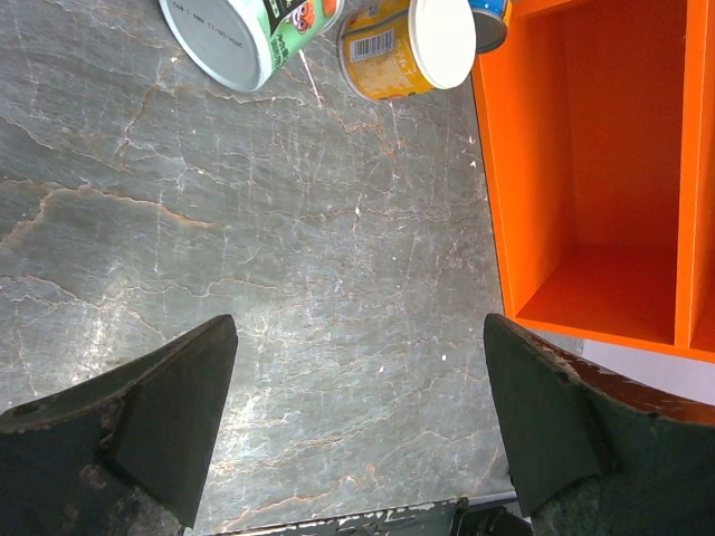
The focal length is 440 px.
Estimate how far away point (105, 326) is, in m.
0.217
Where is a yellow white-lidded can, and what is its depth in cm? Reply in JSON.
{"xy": [400, 47], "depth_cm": 27.2}
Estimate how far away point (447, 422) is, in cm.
46.6
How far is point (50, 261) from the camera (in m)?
0.198
